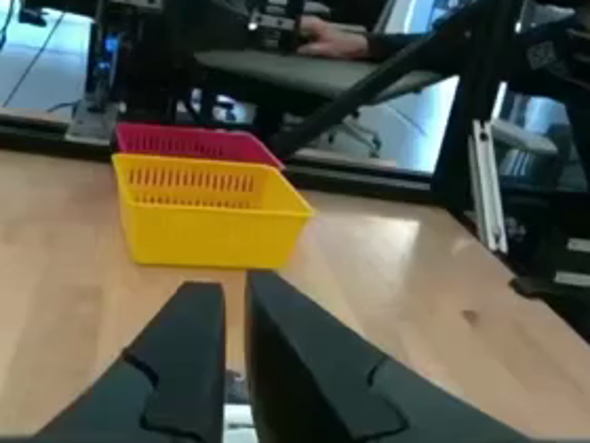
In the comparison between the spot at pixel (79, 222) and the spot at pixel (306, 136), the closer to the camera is the spot at pixel (79, 222).
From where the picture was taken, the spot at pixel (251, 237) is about 0.54 m away.
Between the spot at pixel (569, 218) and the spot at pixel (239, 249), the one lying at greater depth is the spot at pixel (569, 218).
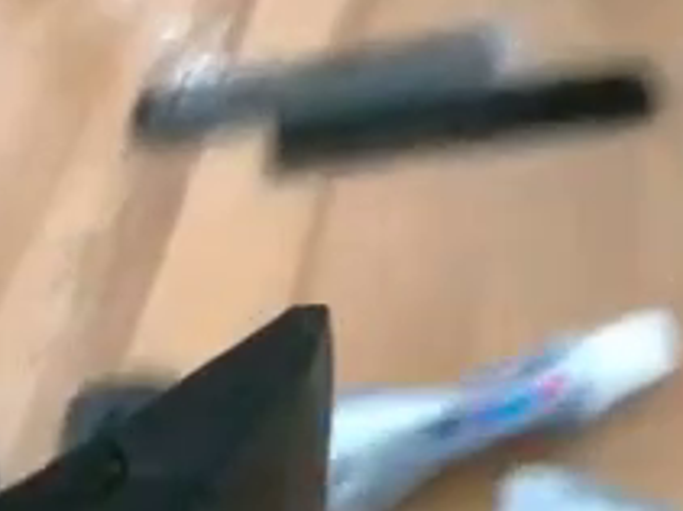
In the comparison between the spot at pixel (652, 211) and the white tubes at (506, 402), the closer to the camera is the white tubes at (506, 402).
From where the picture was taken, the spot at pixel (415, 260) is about 0.30 m away.
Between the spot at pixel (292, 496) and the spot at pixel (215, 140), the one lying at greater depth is the spot at pixel (215, 140).
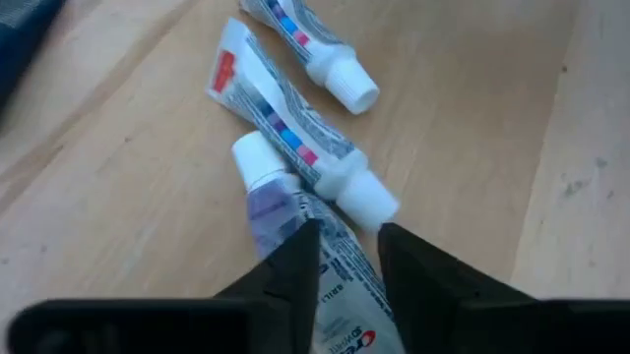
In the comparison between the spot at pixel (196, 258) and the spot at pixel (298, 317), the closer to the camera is the spot at pixel (298, 317).
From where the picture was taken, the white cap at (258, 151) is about 0.10 m away.
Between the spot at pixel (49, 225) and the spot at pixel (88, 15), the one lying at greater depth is the spot at pixel (88, 15).
